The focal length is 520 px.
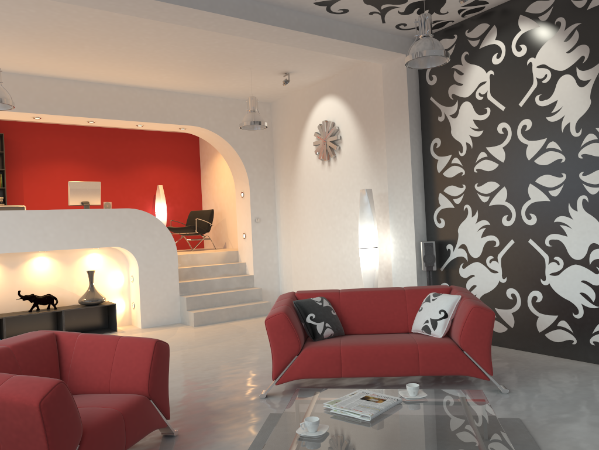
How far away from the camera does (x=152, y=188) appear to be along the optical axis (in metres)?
10.7

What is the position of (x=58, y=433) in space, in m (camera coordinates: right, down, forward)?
(-1.10, 0.95, 2.37)

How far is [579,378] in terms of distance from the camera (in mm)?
4228

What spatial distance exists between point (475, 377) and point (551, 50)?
310 centimetres

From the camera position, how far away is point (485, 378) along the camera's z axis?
156 inches

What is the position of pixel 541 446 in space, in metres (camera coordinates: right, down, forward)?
(1.41, 1.29, 3.02)

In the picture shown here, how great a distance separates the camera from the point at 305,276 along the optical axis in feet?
27.1

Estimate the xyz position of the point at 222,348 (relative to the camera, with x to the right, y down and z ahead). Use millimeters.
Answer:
(-885, 1416, 5966)

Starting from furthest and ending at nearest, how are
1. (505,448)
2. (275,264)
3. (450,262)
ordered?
(275,264), (450,262), (505,448)

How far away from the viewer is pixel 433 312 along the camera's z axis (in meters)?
4.35

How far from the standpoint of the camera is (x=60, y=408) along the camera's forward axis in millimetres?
2391

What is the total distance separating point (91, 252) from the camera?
298 inches

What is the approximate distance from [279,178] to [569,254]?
4999mm

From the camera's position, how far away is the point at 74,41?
569 centimetres

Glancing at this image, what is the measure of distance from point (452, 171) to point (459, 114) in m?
0.63

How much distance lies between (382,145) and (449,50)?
143 centimetres

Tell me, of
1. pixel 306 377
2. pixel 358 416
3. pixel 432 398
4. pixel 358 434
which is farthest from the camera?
pixel 306 377

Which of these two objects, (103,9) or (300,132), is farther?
(300,132)

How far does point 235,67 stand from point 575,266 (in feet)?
15.4

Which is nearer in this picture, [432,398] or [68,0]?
[432,398]

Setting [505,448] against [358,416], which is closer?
[505,448]

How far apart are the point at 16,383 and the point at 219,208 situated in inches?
328

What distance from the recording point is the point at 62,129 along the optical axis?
32.0 feet
